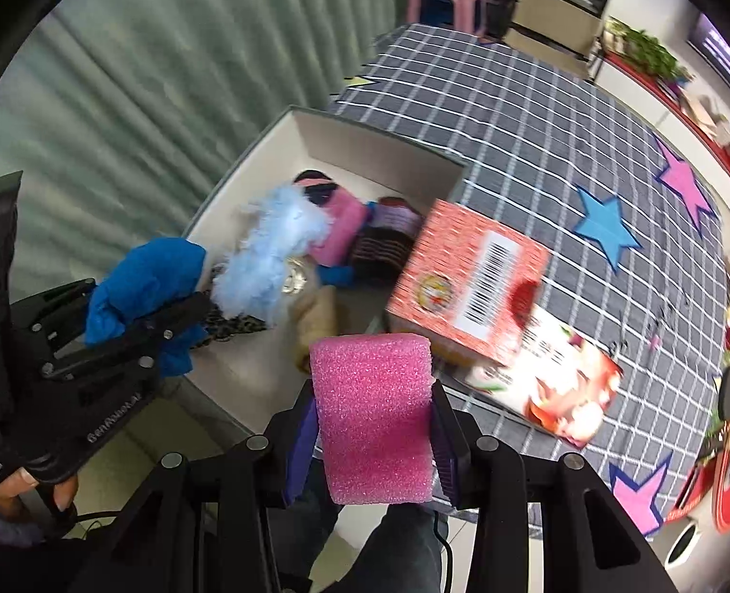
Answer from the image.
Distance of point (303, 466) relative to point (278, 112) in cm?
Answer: 104.2 cm
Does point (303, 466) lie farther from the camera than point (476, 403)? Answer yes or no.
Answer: no
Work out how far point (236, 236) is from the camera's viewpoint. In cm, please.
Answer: 31.0 cm
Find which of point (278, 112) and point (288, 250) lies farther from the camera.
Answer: point (278, 112)
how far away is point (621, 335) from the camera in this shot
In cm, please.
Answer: 25.8 cm
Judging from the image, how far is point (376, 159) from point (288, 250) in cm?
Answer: 13.6 cm
